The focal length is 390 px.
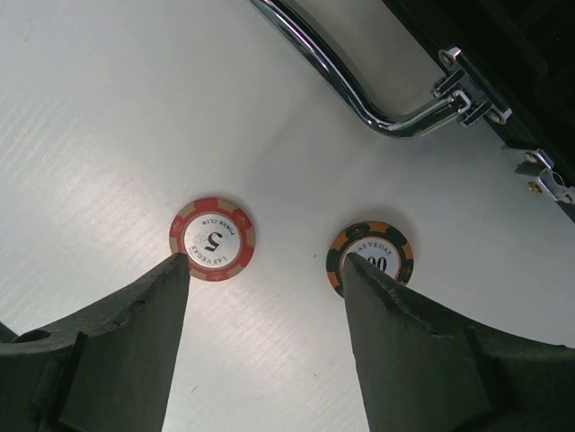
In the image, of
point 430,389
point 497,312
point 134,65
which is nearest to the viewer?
point 430,389

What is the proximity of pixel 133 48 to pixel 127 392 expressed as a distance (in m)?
0.14

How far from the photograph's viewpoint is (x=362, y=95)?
0.536 feet

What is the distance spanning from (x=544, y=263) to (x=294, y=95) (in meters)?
0.14

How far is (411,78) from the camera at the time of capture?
167 millimetres

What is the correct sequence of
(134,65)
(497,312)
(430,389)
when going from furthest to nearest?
(497,312) → (134,65) → (430,389)

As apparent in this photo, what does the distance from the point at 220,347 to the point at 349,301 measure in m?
0.09

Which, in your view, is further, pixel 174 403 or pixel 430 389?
pixel 174 403

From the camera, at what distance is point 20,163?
17.1cm

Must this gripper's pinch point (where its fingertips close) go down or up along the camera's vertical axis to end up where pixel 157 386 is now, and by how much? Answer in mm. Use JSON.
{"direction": "down", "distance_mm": 30}

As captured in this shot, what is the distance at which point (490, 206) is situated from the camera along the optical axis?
0.18 m

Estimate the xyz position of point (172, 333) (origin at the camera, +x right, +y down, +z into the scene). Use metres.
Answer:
(-0.036, 0.037, 0.121)

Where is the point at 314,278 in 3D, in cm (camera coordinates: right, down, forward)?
(1.2, 3.0, 18.8)

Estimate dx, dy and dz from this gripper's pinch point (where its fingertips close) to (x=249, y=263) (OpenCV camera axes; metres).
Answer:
(-0.010, 0.006, 0.035)

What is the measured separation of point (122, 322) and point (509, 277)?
0.593ft

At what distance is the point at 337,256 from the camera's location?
7.11 inches

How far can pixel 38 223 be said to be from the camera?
0.18 metres

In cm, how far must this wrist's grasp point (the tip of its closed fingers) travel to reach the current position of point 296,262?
3.9

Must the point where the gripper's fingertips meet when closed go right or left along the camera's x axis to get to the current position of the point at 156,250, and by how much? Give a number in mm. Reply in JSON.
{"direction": "left", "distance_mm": 54}

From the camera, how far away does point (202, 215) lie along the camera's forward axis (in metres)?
0.18

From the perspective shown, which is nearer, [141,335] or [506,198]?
[141,335]

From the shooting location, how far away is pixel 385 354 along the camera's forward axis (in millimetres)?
98

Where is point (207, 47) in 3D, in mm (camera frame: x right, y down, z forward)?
(-34, -71, 162)

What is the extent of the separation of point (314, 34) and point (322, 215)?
0.08 m

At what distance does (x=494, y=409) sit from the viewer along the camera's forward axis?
57 millimetres

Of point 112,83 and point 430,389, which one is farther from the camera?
point 112,83

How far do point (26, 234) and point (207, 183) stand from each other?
0.09m
